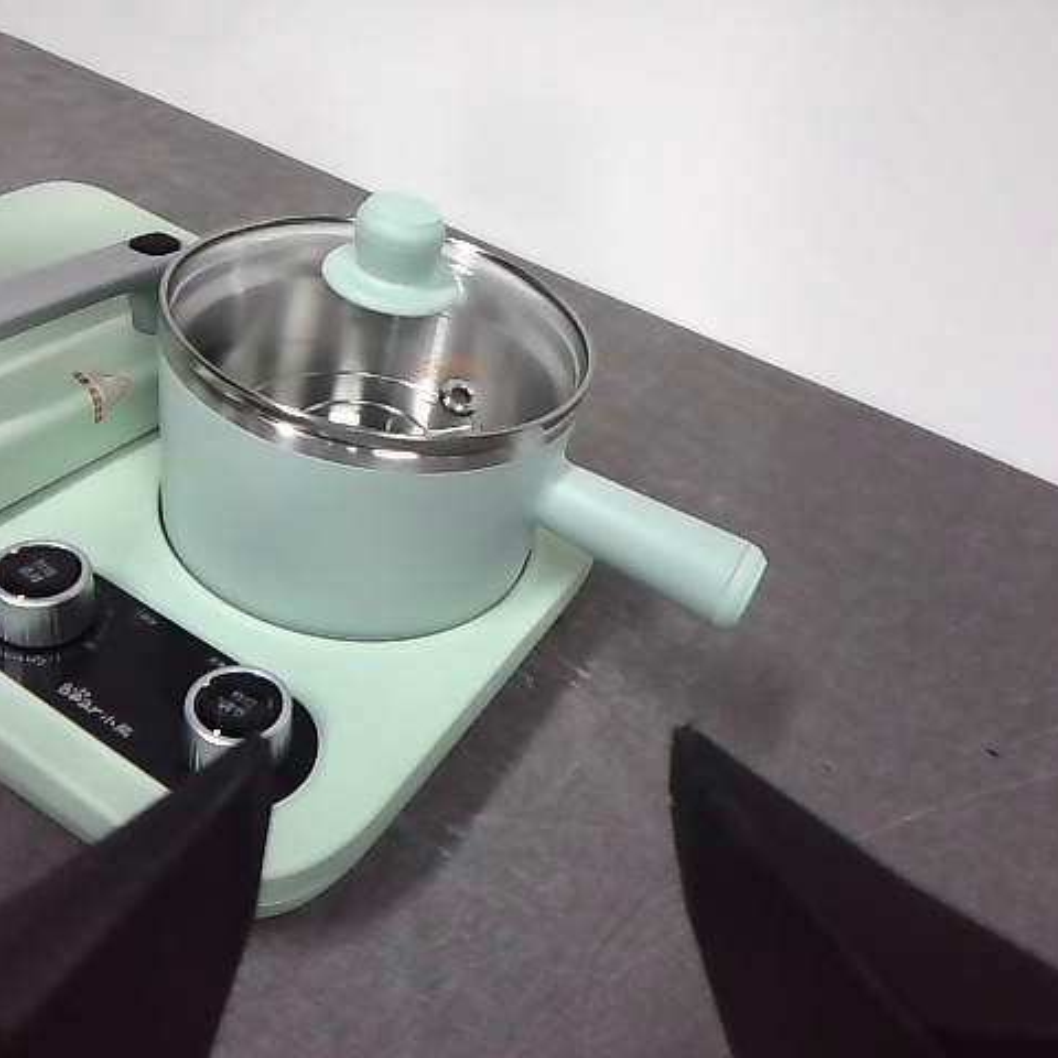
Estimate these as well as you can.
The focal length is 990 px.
| max dimension of the lid located at x=386, y=320 | 15.5 cm |
